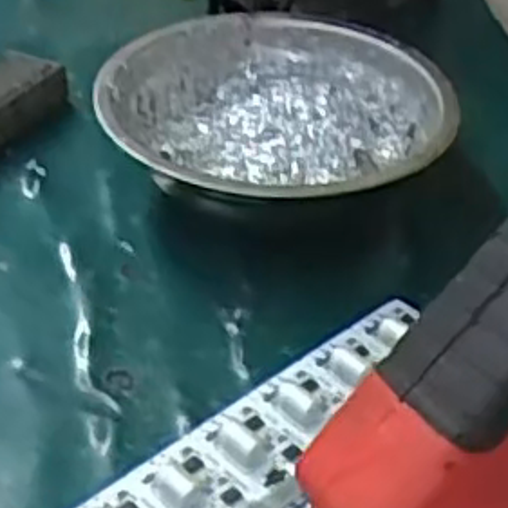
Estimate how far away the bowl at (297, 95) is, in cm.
40.1
